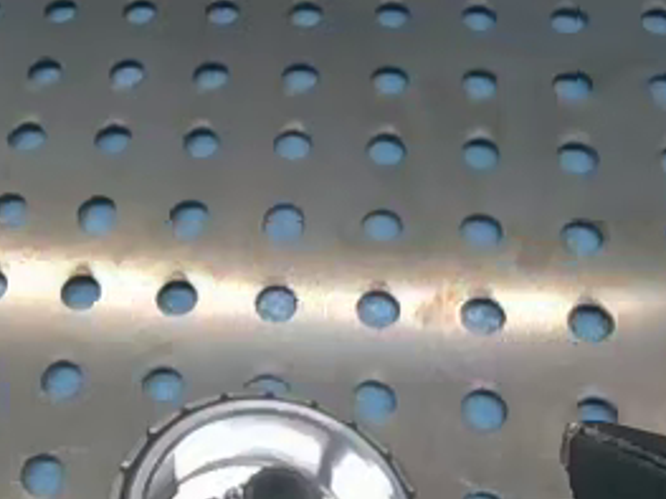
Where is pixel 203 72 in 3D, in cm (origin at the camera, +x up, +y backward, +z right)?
(3.5, -20.0, -2.6)

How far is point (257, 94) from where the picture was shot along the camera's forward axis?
196 mm

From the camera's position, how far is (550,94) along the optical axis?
0.200 m

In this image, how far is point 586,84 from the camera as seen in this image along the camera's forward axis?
0.204 m

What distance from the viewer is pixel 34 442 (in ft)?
0.503

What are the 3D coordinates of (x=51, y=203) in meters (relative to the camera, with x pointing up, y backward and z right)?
(0.008, -0.179, -0.051)

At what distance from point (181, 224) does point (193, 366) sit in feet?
0.095

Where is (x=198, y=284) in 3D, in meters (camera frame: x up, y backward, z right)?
(-0.006, -0.173, -0.023)

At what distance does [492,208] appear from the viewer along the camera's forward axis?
0.185 m

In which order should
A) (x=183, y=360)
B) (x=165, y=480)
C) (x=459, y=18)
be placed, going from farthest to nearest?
(x=459, y=18)
(x=183, y=360)
(x=165, y=480)

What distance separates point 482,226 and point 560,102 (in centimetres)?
3.2

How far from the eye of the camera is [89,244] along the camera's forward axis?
0.175 m

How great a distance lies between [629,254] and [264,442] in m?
0.082

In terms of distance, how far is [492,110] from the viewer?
19.7 centimetres

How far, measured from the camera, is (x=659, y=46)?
208 millimetres

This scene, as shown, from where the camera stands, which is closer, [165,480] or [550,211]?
[165,480]

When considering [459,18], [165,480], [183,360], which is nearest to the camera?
[165,480]

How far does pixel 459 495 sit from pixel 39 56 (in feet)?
0.385

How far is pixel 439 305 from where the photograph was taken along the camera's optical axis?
6.85 inches

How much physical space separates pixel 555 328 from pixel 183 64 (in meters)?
0.086

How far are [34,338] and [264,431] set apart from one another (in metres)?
0.054

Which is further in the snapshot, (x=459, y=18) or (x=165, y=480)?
(x=459, y=18)
